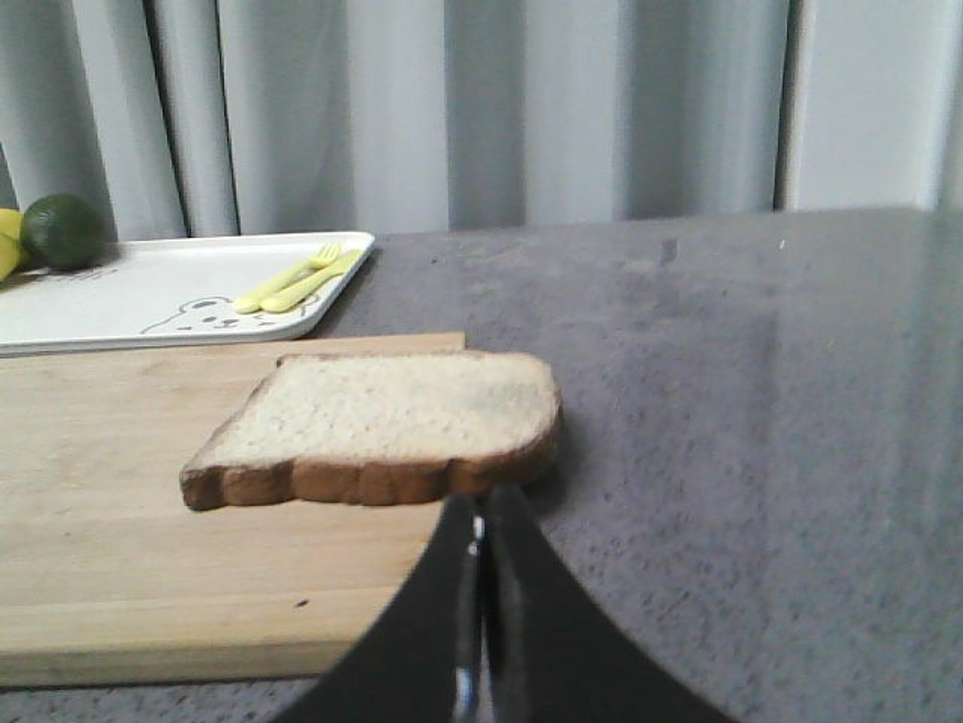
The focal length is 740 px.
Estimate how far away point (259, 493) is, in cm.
27.6
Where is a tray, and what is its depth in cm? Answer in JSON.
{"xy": [166, 292], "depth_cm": 59.4}
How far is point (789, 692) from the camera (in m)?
0.203
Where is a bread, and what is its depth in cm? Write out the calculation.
Location: (379, 428)
Edges: (213, 434), (558, 424)
Size in the image = sqrt((558 - 213)^2 + (434 - 424)^2) = 345 px
True size: about 13.8 cm
Distance = focal length * true size / size in the image = 740 * 13.8 / 345 = 29.6 cm
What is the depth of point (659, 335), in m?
0.454
